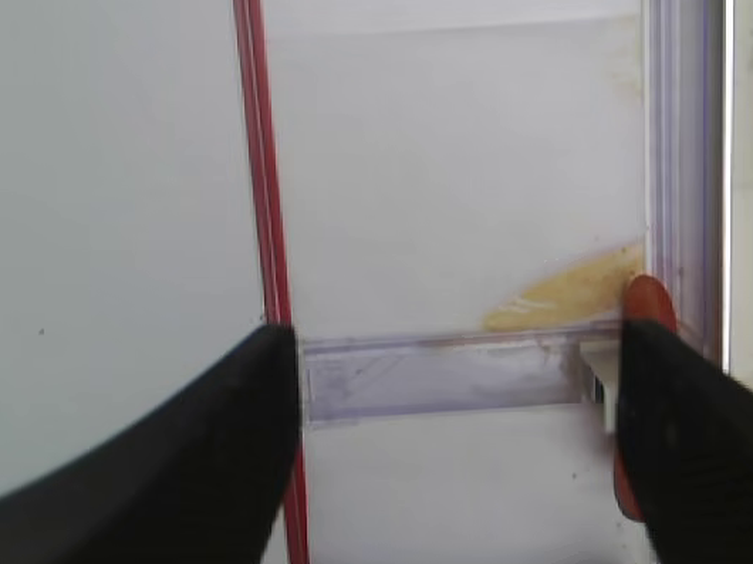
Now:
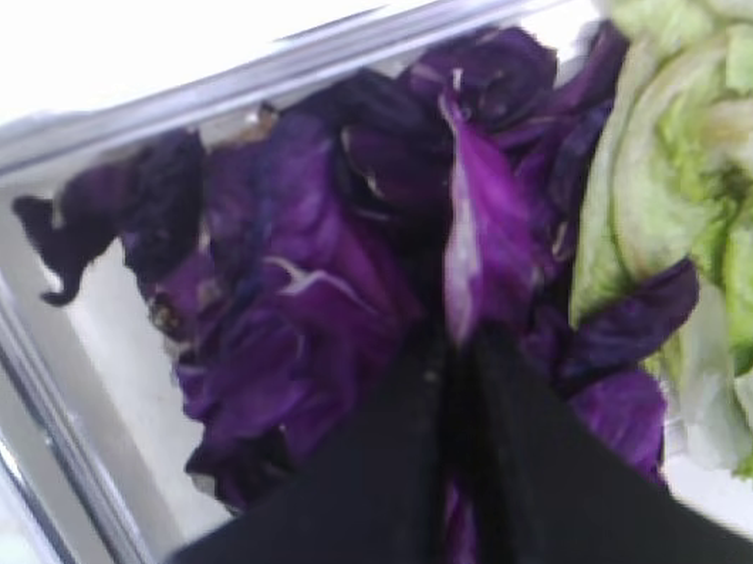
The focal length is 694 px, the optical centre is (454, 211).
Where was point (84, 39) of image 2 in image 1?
out of view
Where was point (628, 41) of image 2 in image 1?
out of view
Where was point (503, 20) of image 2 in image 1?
out of view
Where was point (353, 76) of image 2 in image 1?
out of view
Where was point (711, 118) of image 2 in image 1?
out of view
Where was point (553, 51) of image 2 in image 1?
out of view
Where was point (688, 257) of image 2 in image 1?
out of view
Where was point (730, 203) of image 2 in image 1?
out of view
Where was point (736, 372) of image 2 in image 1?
out of view
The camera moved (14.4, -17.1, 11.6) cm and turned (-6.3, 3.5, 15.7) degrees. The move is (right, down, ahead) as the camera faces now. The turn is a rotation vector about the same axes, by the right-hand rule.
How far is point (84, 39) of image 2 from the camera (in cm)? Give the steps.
Match in image 1: out of view, so can't triangulate
Depth ≈ 14.1 cm
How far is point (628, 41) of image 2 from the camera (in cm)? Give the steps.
Match in image 1: out of view, so can't triangulate
Depth ≈ 14.4 cm
